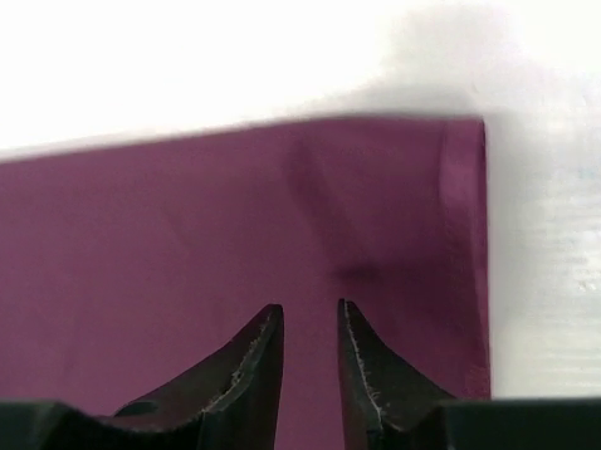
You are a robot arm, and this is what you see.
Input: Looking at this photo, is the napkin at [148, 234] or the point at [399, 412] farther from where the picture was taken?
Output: the napkin at [148, 234]
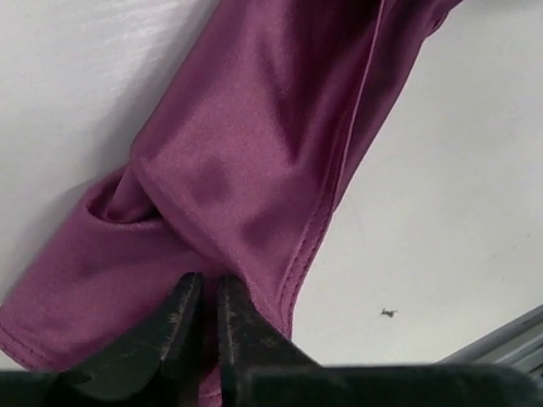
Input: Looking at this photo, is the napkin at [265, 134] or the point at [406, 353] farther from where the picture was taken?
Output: the point at [406, 353]
